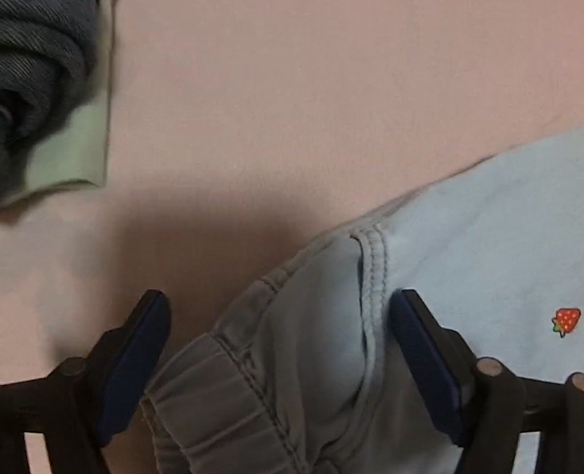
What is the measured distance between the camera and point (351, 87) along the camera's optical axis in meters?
0.166

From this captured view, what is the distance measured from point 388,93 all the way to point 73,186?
0.536 ft

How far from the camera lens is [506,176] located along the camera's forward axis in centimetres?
14.8

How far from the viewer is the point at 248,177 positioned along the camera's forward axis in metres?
0.149

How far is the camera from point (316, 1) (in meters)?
0.187

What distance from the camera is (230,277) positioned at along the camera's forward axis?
135 mm

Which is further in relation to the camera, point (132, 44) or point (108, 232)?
point (132, 44)

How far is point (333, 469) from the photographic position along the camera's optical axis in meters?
0.107

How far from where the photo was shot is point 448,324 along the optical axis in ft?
0.426

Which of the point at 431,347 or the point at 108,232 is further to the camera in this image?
the point at 108,232

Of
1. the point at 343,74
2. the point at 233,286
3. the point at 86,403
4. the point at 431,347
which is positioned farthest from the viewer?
the point at 343,74

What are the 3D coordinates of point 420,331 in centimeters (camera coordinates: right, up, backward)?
(3.6, -2.7, -9.4)

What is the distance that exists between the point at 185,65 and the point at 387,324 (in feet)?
0.523

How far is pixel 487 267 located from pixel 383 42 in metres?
0.137

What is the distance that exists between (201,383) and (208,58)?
158mm

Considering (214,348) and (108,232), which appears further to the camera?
(108,232)

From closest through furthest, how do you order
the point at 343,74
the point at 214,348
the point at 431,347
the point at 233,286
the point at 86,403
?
the point at 86,403 → the point at 431,347 → the point at 214,348 → the point at 233,286 → the point at 343,74

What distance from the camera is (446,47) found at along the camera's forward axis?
0.181 meters

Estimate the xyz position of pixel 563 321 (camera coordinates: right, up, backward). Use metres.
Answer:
(0.131, -0.044, -0.131)

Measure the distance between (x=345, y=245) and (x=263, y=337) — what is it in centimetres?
4.2

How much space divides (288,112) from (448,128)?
8.2 centimetres

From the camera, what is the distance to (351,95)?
165 mm

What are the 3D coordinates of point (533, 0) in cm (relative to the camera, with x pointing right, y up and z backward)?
(22.8, 21.1, -21.3)
